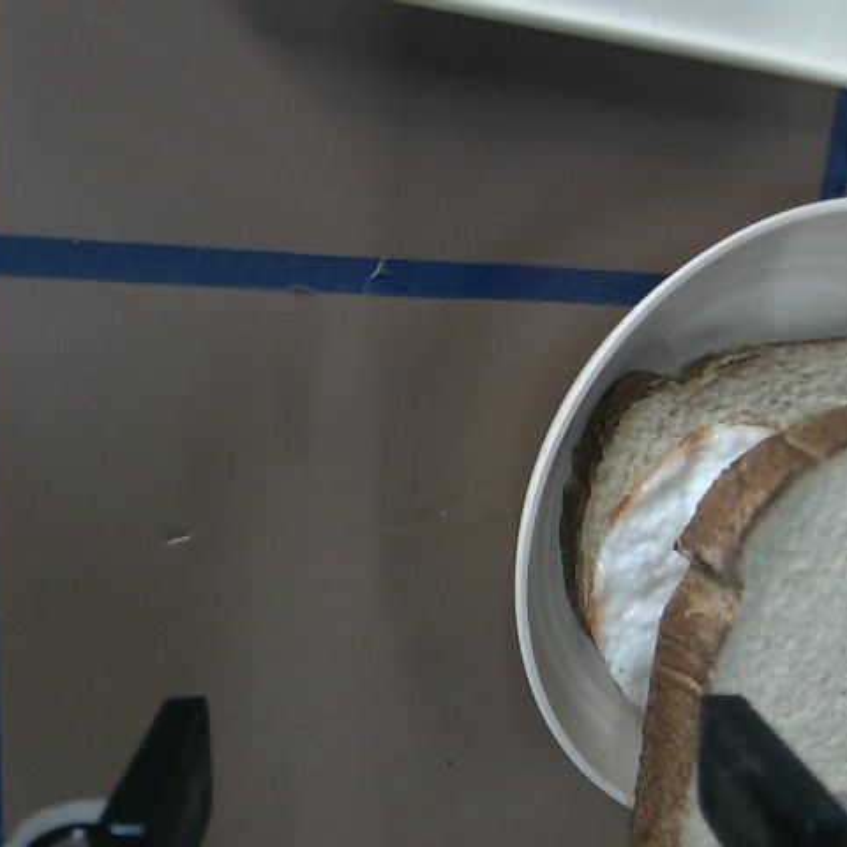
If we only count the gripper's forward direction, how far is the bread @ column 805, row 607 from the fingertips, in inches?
1.4 in
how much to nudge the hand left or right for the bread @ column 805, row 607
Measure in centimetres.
Right 8.8 cm
